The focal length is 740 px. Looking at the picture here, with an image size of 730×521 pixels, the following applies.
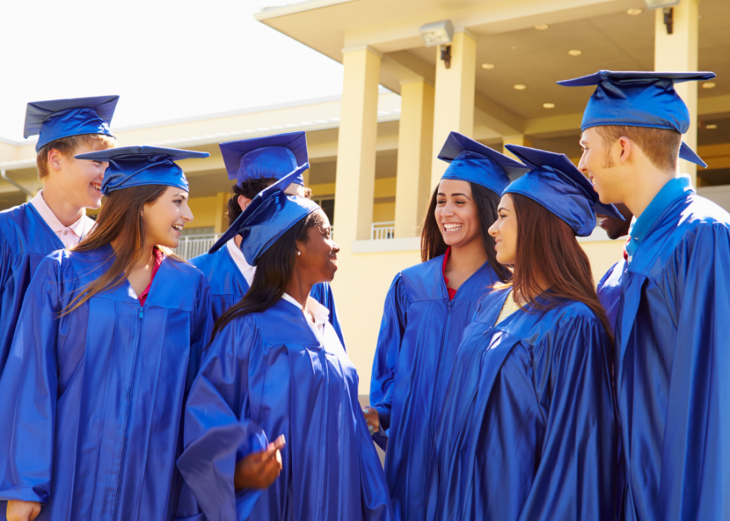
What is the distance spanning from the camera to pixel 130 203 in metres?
3.21

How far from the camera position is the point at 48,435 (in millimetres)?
2768

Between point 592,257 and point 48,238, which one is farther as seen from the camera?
point 592,257

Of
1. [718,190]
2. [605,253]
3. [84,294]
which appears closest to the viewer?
[84,294]

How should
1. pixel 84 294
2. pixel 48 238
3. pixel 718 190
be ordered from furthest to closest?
1. pixel 718 190
2. pixel 48 238
3. pixel 84 294

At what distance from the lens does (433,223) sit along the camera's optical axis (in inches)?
149

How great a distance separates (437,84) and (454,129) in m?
0.98

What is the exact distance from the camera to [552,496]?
2.46 metres

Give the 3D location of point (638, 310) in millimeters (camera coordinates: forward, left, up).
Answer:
(2436, -894, -163)

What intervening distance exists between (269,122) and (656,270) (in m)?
17.7

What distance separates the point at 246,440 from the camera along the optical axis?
266 cm

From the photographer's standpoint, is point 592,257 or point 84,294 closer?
point 84,294

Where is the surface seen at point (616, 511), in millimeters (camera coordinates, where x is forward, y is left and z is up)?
(2514, -850, -849)

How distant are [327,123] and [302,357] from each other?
1321 centimetres

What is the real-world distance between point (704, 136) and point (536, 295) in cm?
1601

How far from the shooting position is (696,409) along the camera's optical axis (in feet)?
7.36

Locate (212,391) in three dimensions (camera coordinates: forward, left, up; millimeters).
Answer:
(2721, 557, -480)

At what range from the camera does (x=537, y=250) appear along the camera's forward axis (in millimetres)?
2814

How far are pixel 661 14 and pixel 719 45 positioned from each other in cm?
259

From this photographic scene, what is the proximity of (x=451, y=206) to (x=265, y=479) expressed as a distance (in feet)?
5.24

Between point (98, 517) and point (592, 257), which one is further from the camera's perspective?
point (592, 257)

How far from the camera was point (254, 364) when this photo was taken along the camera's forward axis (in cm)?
280

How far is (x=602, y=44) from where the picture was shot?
13055mm
